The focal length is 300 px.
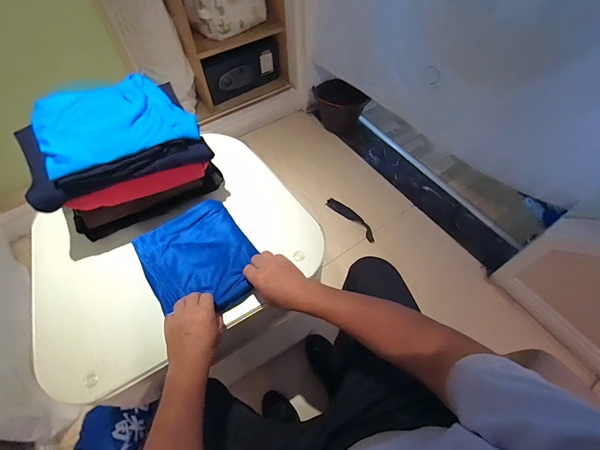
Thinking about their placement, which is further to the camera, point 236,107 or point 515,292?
point 236,107

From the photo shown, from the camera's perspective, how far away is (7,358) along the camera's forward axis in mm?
914

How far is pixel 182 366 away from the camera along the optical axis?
0.455 m

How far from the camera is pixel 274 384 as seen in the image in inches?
40.00

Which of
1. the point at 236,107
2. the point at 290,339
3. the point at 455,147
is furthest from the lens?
the point at 236,107

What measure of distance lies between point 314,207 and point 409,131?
0.704 meters

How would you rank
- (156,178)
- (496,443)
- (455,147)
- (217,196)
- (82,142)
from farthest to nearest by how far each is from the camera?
(455,147)
(217,196)
(156,178)
(82,142)
(496,443)

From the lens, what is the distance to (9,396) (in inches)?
34.34

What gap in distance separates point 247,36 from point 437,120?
1.028 metres

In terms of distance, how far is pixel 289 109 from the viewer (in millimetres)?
1786

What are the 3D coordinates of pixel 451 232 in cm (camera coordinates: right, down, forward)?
(68.5, 3.6, 132.7)

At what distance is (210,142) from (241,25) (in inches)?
36.51

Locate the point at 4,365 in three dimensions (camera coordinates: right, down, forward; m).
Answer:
(-0.844, 0.404, 0.897)

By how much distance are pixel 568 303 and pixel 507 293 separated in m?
0.205

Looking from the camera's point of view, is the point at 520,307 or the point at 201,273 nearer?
the point at 201,273

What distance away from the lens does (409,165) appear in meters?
1.579

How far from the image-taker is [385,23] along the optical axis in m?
1.236

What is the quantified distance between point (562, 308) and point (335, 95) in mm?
1365

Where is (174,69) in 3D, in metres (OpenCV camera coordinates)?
(-0.594, -0.741, 1.485)

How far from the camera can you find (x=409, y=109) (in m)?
1.391

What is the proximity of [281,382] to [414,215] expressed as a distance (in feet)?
2.978

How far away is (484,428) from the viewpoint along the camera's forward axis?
274mm

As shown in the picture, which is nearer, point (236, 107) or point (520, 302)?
point (520, 302)
